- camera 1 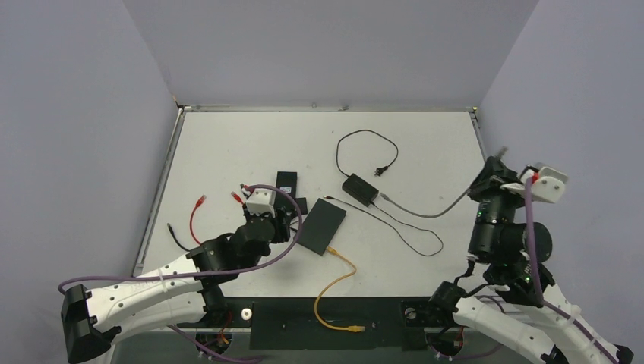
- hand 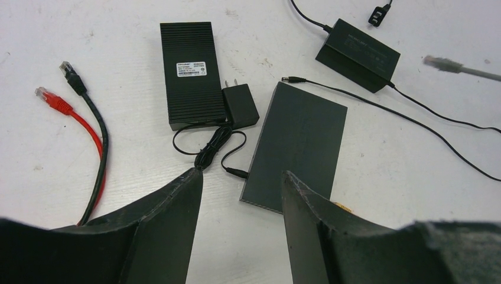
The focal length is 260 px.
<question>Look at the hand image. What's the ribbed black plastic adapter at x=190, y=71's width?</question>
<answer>Best guess: 6.6cm.</answer>
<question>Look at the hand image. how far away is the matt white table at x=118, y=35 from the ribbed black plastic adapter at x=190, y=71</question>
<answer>Approximately 12.2cm.</answer>
